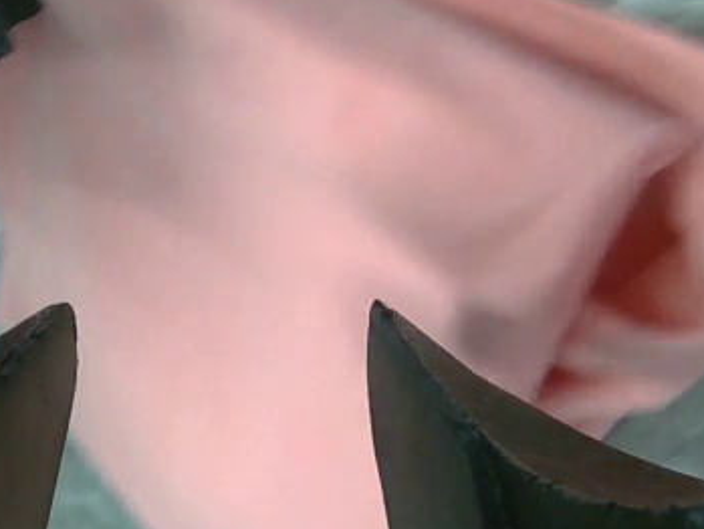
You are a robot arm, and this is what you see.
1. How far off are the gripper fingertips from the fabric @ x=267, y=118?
The gap between the jaw tips and the fabric @ x=267, y=118 is about 2.7 in.
